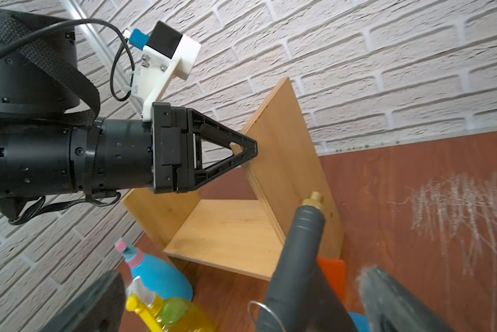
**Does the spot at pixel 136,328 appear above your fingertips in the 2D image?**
No.

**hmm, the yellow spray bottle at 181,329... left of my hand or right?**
The yellow spray bottle at 181,329? left.

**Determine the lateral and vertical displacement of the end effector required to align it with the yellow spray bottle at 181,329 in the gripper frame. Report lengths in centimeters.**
You'd move 9.8 cm left and 32.1 cm down.

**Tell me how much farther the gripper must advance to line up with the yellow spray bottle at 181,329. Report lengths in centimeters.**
About 15.9 cm along the axis.

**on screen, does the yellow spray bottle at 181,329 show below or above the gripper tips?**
The yellow spray bottle at 181,329 appears below the gripper tips in the photo.

